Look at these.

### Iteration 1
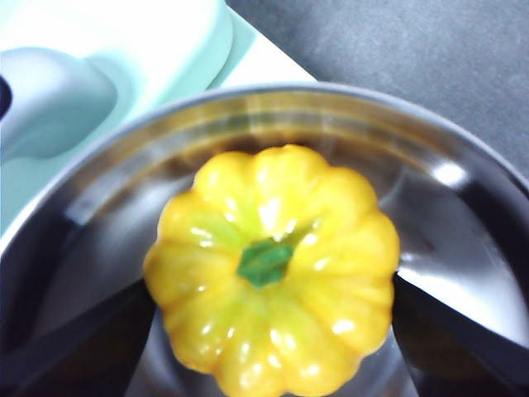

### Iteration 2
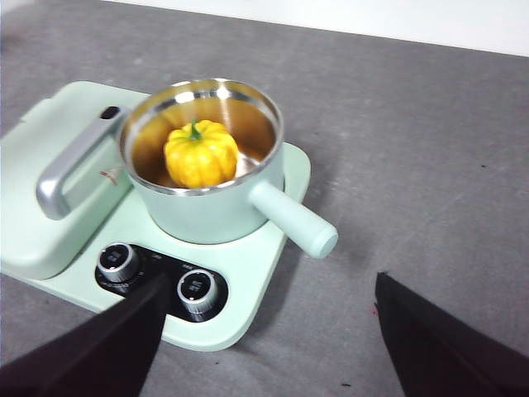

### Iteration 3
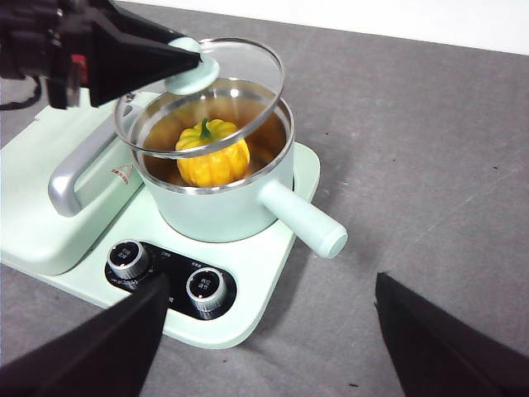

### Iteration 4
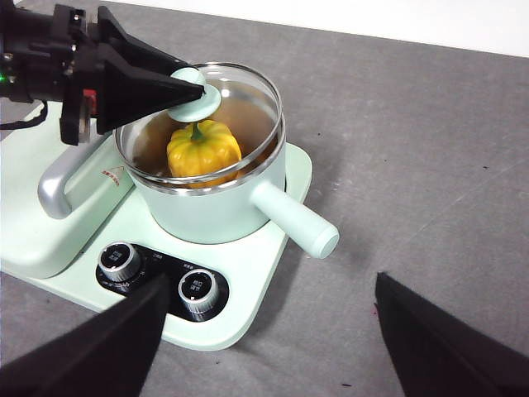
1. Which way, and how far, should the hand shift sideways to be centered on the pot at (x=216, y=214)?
0.050 m to the left
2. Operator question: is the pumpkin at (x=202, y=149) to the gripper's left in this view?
yes
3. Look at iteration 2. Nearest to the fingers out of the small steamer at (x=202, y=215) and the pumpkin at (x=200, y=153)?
the small steamer

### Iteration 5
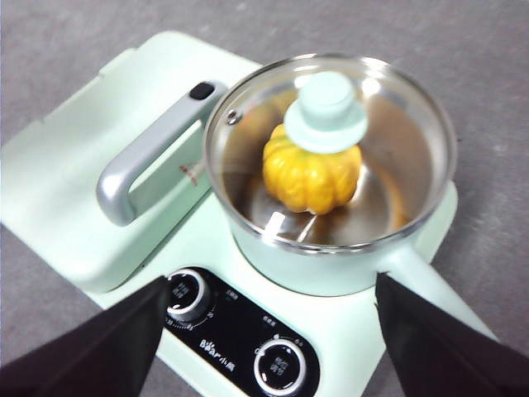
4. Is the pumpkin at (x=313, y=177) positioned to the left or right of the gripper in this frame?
right
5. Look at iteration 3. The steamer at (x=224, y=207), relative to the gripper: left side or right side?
left
